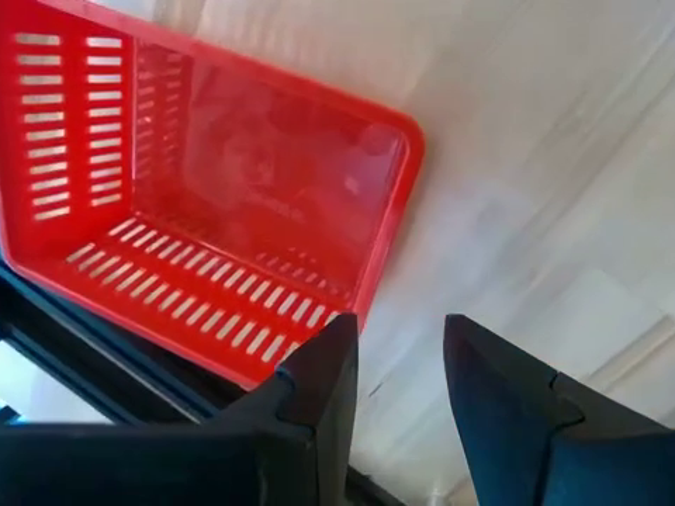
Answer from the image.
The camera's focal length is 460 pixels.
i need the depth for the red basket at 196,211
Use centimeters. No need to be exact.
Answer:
22 centimeters
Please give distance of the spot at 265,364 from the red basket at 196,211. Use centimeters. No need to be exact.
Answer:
9 centimeters
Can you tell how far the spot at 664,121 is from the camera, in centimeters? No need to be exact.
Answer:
14 centimeters
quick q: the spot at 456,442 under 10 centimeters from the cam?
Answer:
No
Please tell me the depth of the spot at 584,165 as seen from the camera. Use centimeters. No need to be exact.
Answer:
15 centimeters
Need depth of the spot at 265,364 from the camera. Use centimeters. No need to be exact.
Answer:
18 centimeters
